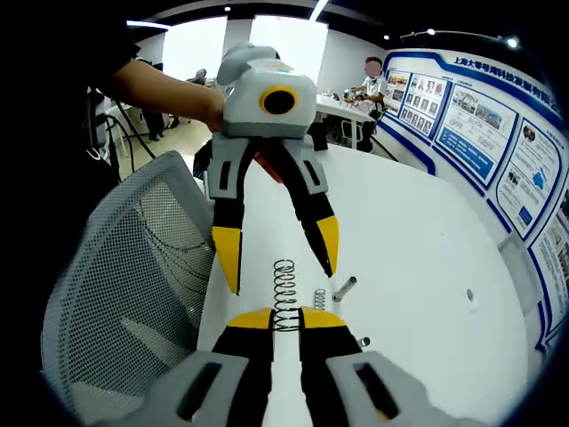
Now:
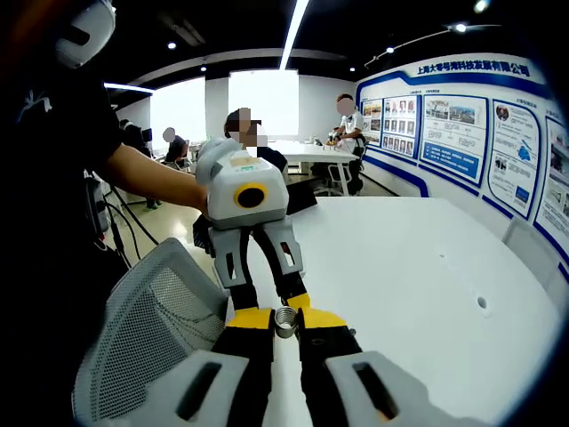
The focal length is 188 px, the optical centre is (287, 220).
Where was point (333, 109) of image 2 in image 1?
[359, 70]
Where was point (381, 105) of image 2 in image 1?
[408, 78]
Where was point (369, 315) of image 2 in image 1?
[367, 270]
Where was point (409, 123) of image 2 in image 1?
[432, 104]
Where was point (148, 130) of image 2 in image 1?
[160, 64]
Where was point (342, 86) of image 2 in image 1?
[372, 51]
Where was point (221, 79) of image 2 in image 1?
[245, 20]
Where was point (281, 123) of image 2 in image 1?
[301, 69]
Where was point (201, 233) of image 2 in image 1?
[202, 164]
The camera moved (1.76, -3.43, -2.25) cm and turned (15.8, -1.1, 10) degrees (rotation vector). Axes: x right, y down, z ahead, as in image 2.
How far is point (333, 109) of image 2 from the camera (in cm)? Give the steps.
Same point in image 1: (359, 70)
Lens distortion: too large to triangulate
Depth ≈ 392.3 cm
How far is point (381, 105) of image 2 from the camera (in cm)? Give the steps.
Same point in image 1: (408, 78)
Lens distortion: too large to triangulate
Depth ≈ 287.6 cm
